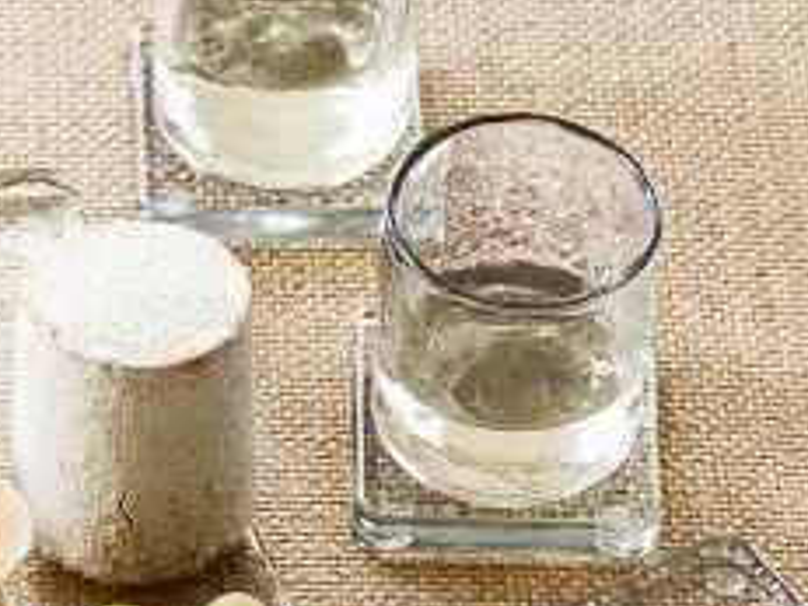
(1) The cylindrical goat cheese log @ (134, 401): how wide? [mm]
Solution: about 76 millimeters
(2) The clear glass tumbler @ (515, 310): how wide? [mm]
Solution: about 88 millimeters
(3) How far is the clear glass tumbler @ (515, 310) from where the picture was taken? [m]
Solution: about 1.50 meters
